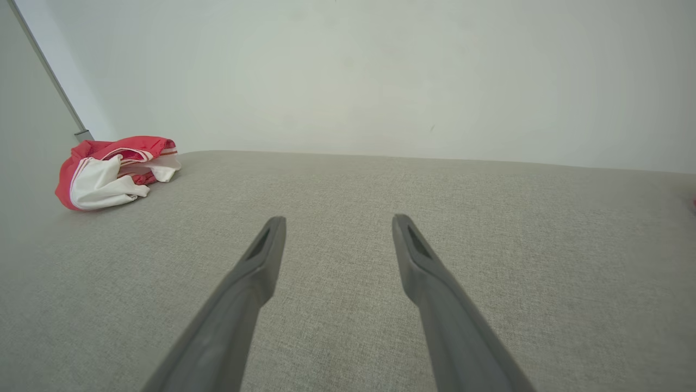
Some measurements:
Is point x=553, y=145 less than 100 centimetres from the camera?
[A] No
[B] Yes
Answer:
B
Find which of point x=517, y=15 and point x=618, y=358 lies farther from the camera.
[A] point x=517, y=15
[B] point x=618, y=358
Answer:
A
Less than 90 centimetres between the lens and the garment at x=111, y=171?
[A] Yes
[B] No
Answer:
A
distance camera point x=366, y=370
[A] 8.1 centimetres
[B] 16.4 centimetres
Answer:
B
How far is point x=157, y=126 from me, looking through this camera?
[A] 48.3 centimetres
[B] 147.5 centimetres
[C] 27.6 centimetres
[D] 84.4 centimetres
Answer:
D
